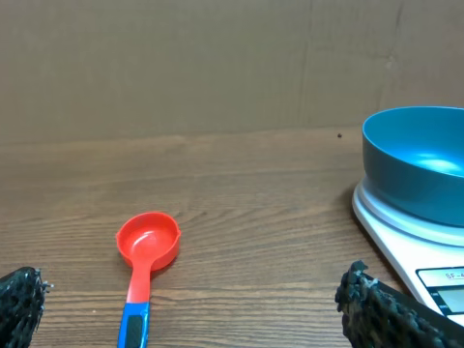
1. Work out how far left or right the blue handle seen at (134, 327) is from the claw. No need to be exact. Say it as you would aloud.
Five centimetres to the left.
2. Work out how far left or right the white scale seen at (455, 280) is from the claw. No need to be exact. Say it as you would aloud.
Twenty-two centimetres to the right.
3. How much approach distance remains between the fingertips and the blue handle seen at (134, 327)? No need to be exact. Say it as you would aloud.
Ten centimetres.
4. how far ahead of the gripper tips is the white scale seen at (455, 280) along its axis
No need to be exact. Say it as you would aloud.
Twelve centimetres.
5. For the blue handle seen at (134, 327), give the up-or-down offset from the gripper's boresight in the wrist image. No need to be exact. Say it as you would aloud.
Fifteen centimetres down.
